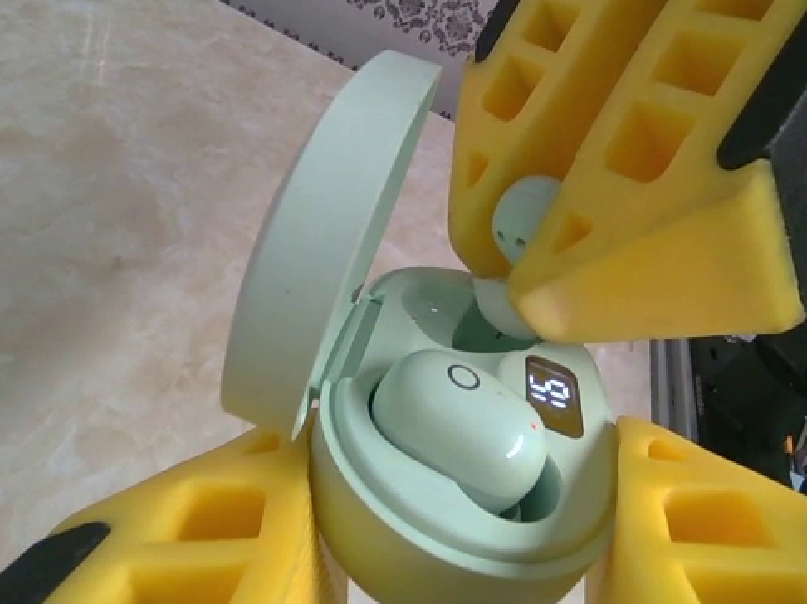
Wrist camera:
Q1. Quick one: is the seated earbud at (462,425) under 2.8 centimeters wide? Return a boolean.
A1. true

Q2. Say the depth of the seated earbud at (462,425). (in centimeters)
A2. ~7.2 centimeters

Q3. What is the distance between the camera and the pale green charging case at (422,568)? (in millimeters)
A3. ~66 millimeters

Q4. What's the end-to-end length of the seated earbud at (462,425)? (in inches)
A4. ~0.8 inches

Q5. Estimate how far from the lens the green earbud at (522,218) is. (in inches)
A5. ~3.9 inches

